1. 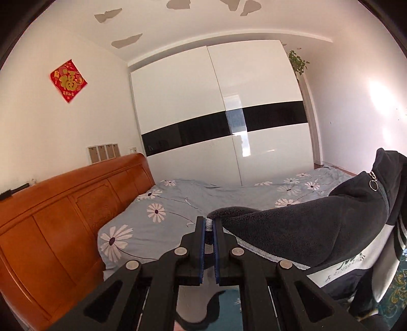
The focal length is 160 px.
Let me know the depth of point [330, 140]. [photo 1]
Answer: about 7 feet
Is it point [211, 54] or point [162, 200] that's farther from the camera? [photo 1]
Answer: point [211, 54]
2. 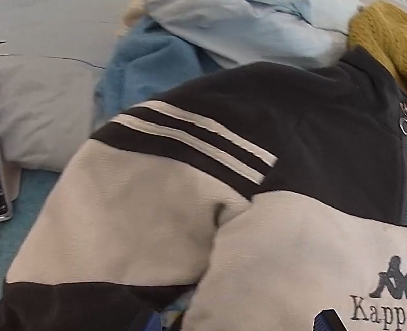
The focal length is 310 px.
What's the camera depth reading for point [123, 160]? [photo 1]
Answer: about 4 feet
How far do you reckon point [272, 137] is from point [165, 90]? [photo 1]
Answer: about 4 feet
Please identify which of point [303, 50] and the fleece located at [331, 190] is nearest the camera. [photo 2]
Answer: the fleece located at [331, 190]
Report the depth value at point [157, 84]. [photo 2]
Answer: about 1 foot
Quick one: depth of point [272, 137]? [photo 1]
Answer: about 5 feet
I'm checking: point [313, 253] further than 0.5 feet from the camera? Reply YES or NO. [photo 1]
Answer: NO
